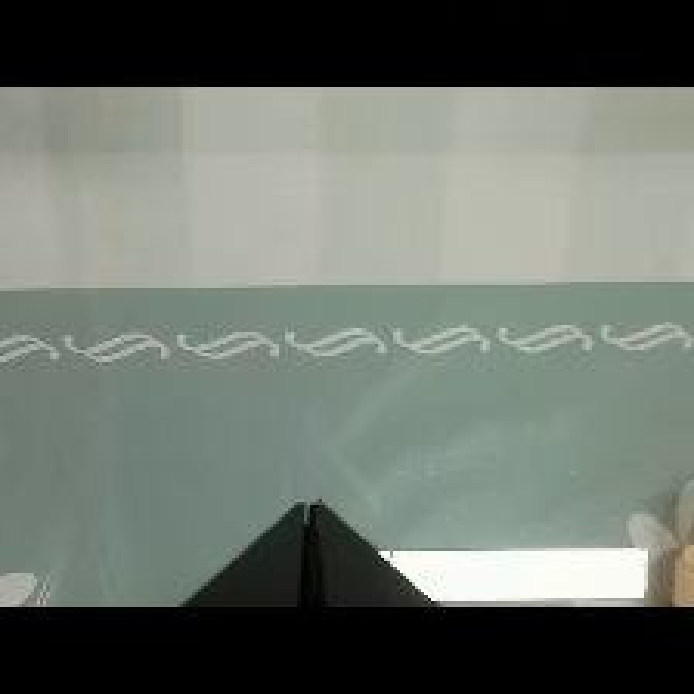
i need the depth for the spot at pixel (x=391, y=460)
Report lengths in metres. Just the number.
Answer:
0.281
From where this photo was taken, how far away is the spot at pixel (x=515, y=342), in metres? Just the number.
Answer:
0.268
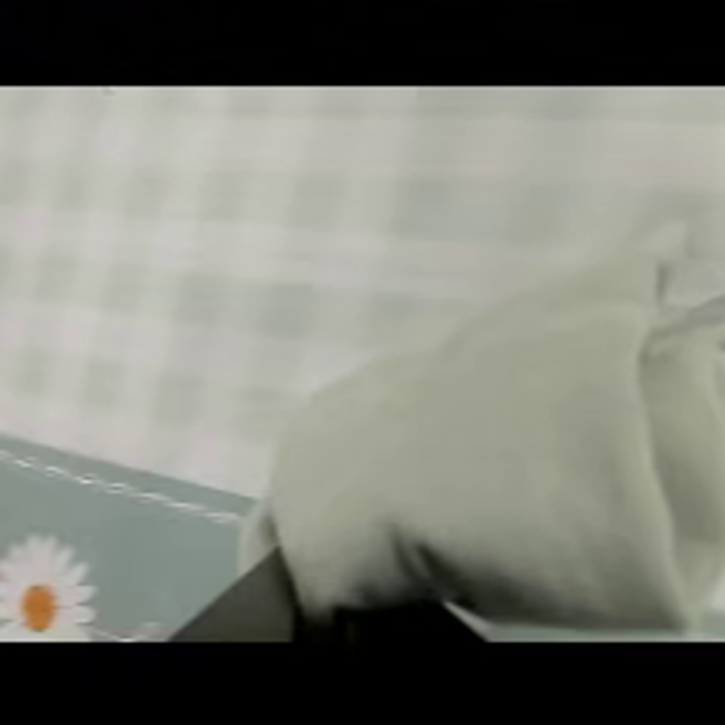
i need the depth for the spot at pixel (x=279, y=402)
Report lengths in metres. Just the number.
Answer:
0.558
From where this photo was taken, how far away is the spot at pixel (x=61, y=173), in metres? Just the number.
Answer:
0.664
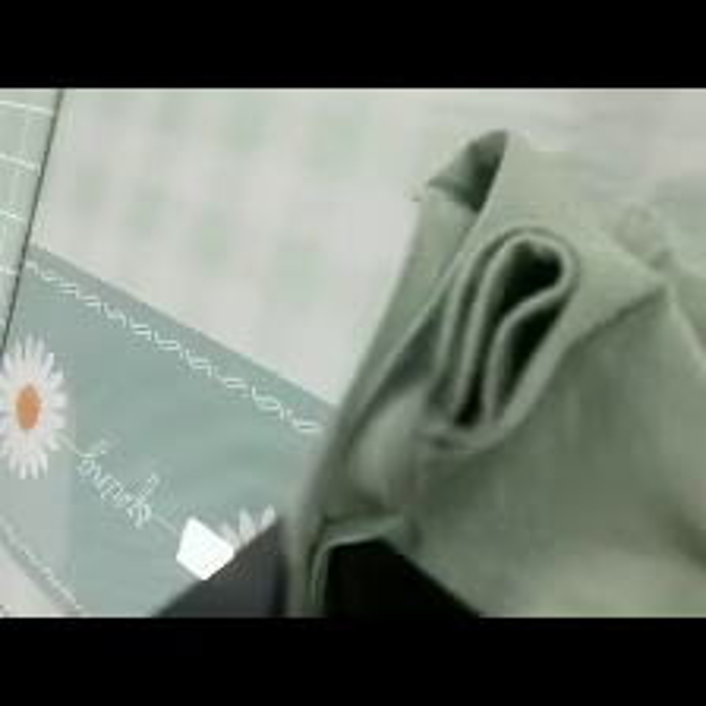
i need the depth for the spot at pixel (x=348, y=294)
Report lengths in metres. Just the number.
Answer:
0.410
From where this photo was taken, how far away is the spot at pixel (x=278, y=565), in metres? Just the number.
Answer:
0.161
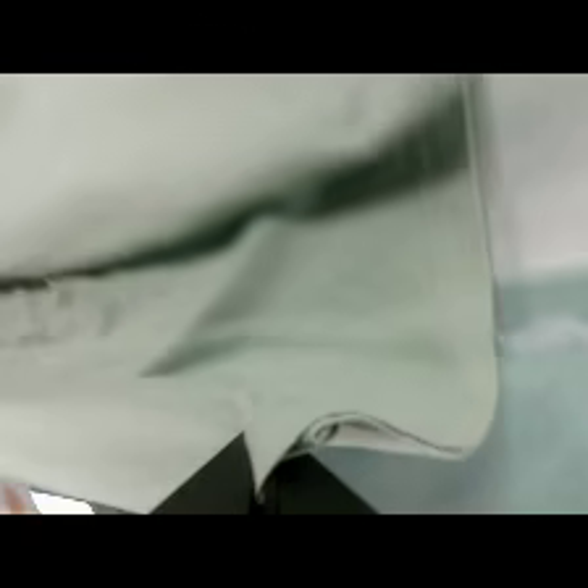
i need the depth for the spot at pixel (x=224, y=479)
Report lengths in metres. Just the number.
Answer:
0.150
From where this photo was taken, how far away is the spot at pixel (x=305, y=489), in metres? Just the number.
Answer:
0.144
